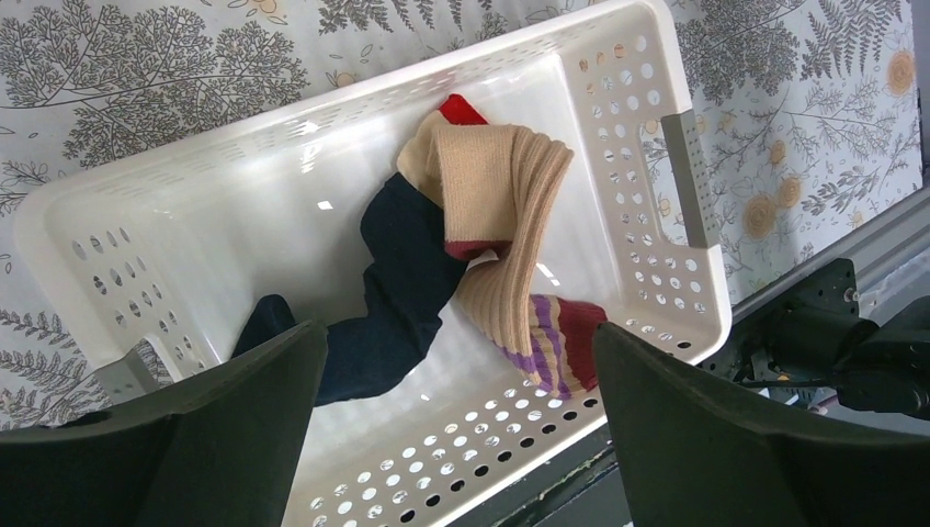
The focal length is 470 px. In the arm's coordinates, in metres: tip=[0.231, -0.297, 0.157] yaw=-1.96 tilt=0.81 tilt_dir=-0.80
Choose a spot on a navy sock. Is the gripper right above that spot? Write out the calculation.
Navy sock: at (378, 343)
Spot straight below the gripper: (385, 278)
Error right in the image ≈ -0.006 m
Error up in the image ≈ -0.032 m
Image right, in the arm's axes = (cos(yaw), sin(yaw)) = (cos(-1.96), sin(-1.96)) = (-0.379, -0.925)
Image up, in the arm's axes = (-sin(yaw), cos(yaw)) = (0.925, -0.379)
Move = error right * image right + error up * image up = -0.006 * (-0.379, -0.925) + (-0.032) * (0.925, -0.379) = (-0.027, 0.018) m
Goal = tip + move = (0.231, -0.297) + (-0.027, 0.018) = (0.204, -0.279) m
Distance to move = sqrt((-0.027)^2 + 0.018^2) = 0.032 m
Lined up (within 0.02 m)? 0.032 >= 0.02, so no
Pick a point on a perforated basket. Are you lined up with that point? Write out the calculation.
Perforated basket: at (211, 222)
Spot straight below the gripper: (385, 278)
Error right in the image ≈ -0.083 m
Error up in the image ≈ 0.029 m
Image right, in the arm's axes = (cos(yaw), sin(yaw)) = (cos(-1.96), sin(-1.96)) = (-0.379, -0.925)
Image up, in the arm's axes = (-sin(yaw), cos(yaw)) = (0.925, -0.379)
Move = error right * image right + error up * image up = -0.083 * (-0.379, -0.925) + 0.029 * (0.925, -0.379) = (0.058, 0.066) m
Goal = tip + move = (0.231, -0.297) + (0.058, 0.066) = (0.289, -0.231) m
Distance to move = sqrt(0.058^2 + 0.066^2) = 0.088 m
Lined up (within 0.02 m)? 0.088 >= 0.02, so no
